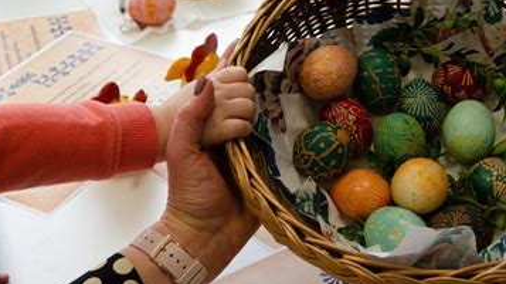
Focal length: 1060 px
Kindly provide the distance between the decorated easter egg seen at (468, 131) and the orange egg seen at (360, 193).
About 114 millimetres.
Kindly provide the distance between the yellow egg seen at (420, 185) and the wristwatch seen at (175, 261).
About 214 millimetres.
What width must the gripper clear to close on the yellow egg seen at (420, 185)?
About 47 millimetres.
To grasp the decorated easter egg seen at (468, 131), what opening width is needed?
About 46 millimetres.
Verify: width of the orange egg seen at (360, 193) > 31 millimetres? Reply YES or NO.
YES.
